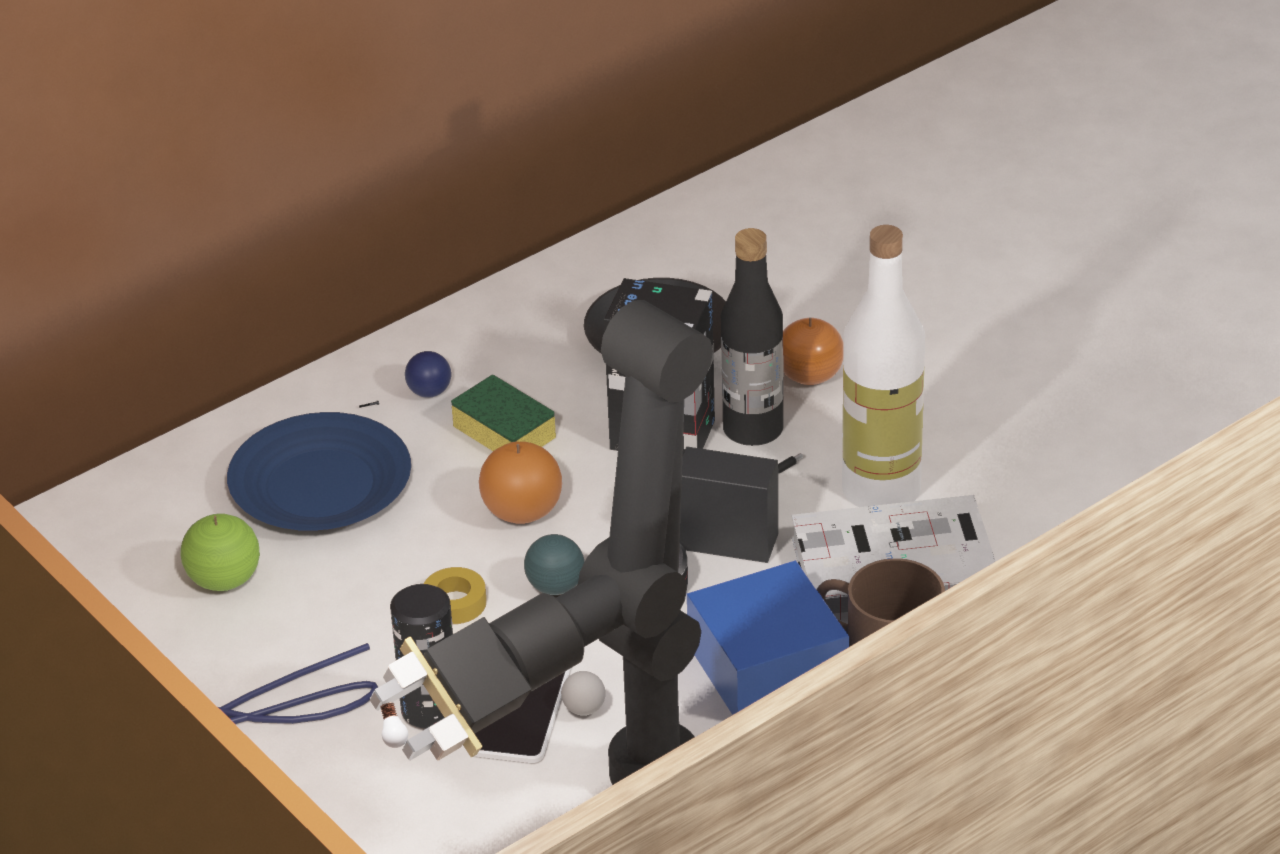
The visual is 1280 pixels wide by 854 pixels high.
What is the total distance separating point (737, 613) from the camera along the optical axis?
10.027 feet

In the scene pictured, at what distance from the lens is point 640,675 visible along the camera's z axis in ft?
9.470

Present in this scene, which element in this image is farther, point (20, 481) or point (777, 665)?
point (20, 481)

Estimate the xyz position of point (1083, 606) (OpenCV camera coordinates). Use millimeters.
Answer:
(344, 139, 2641)

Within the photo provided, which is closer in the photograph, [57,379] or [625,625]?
[625,625]

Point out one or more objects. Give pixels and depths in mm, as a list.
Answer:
- bottle (883, 384): 3159 mm
- bulb (393, 727): 2664 mm

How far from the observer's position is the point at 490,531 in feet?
10.674

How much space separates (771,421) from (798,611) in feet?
1.058

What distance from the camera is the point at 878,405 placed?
3.175m

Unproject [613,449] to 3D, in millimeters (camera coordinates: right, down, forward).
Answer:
(-26, 22, 3340)

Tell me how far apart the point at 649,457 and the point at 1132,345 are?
887mm

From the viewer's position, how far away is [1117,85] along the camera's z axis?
3811mm

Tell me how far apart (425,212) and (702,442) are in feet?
1.560

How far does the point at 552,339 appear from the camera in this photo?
3483 mm

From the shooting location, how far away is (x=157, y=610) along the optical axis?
125.22 inches

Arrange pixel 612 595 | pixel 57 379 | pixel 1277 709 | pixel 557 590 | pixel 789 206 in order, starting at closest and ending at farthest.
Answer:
pixel 612 595 < pixel 1277 709 < pixel 557 590 < pixel 57 379 < pixel 789 206

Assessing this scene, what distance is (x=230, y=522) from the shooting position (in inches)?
124.94

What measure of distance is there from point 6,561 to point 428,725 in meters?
0.401
